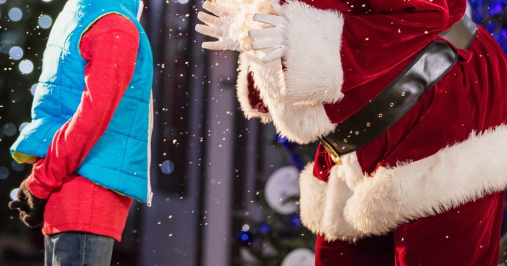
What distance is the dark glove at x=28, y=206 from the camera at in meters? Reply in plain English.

Its depth is about 1.98m.

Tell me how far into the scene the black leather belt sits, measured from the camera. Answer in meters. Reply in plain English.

1.81m.

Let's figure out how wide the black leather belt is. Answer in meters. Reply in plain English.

About 0.06m, judging by the image.

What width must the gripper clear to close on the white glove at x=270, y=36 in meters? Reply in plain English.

The white glove at x=270, y=36: about 0.09m.

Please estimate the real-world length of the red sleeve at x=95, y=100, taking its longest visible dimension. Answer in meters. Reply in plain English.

I make the red sleeve at x=95, y=100 about 0.42m.

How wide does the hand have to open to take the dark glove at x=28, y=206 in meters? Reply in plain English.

It's about 0.08m across.

